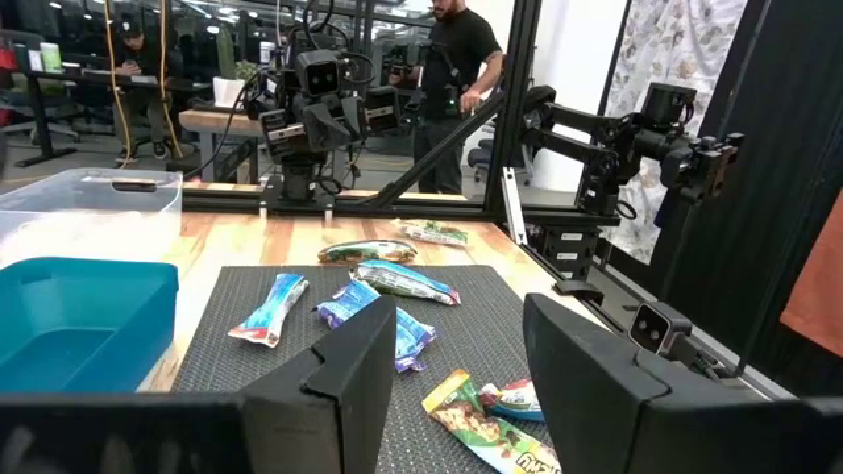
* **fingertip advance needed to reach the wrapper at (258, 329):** 0.237 m
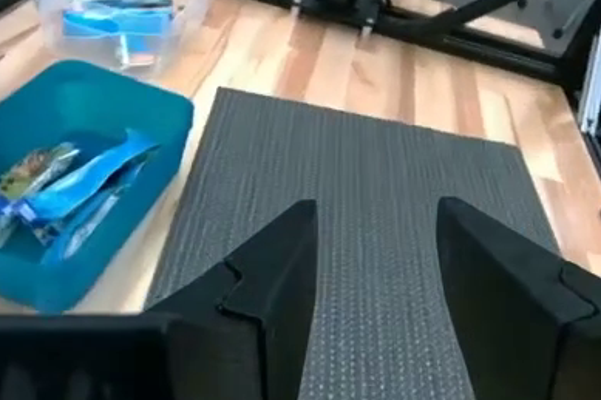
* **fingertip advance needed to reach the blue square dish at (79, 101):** 0.332 m
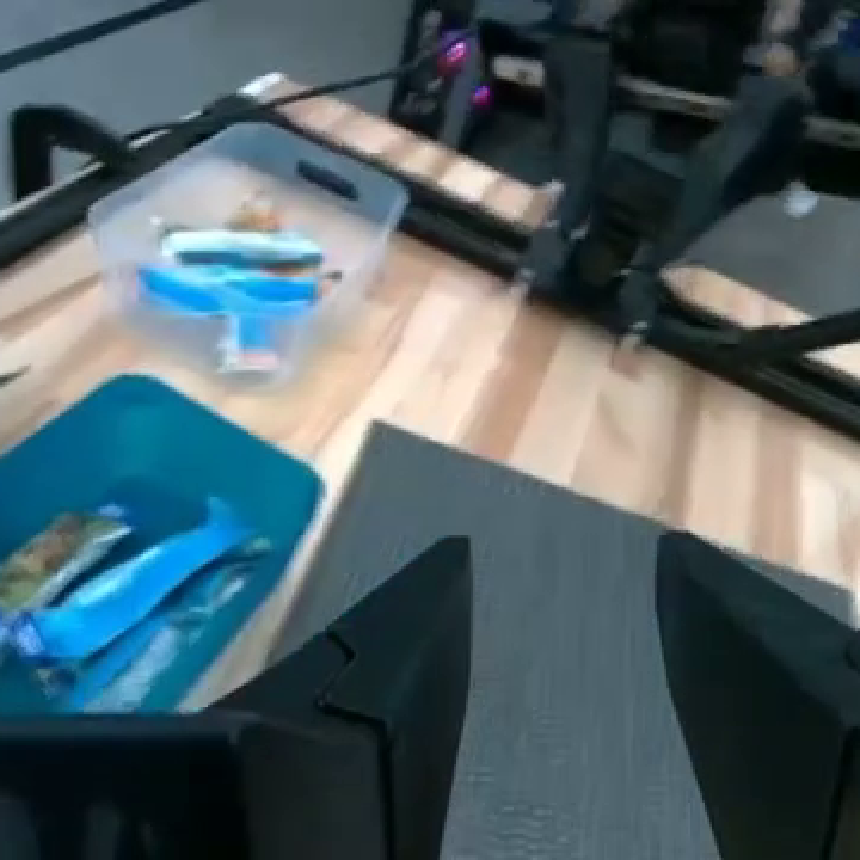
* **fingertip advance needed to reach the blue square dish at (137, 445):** 0.296 m
